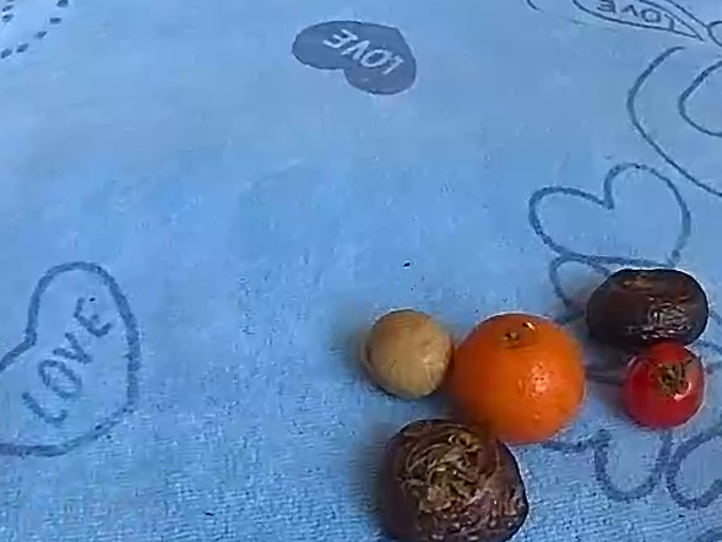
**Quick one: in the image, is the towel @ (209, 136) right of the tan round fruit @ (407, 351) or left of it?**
left

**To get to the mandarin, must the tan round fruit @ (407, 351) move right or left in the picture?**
right

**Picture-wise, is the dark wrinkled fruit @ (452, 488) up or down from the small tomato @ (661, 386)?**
down

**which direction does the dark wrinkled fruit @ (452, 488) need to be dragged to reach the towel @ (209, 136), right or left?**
left

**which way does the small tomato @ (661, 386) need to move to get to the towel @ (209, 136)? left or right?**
left

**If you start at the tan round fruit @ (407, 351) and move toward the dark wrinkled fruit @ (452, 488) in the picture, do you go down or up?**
down

